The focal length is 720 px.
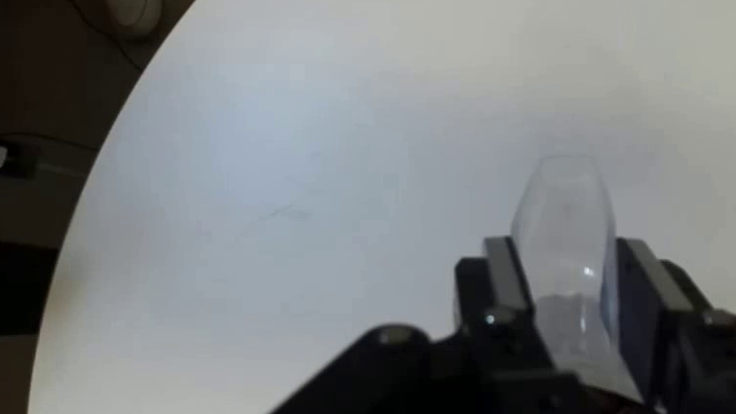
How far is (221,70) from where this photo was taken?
1.649 feet

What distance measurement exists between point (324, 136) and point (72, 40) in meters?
1.142

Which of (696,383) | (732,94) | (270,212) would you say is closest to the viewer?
(696,383)

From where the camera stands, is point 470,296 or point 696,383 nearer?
point 696,383

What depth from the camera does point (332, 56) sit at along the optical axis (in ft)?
1.589

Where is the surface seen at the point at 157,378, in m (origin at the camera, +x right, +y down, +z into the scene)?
(-0.137, 0.112, 0.480)

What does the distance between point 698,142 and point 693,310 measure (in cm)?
33.1

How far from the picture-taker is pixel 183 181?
0.496 metres

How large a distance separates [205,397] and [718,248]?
1.093 ft

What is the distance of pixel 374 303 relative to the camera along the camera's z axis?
17.80 inches

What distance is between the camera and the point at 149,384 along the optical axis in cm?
48.1

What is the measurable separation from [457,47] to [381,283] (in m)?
0.162

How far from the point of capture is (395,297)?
45.0cm

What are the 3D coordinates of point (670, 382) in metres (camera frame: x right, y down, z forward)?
(0.054, 0.031, 0.123)

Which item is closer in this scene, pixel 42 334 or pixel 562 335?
pixel 562 335

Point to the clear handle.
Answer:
(571, 213)

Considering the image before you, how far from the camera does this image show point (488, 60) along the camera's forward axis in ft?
1.504

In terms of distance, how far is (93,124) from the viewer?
55.47 inches
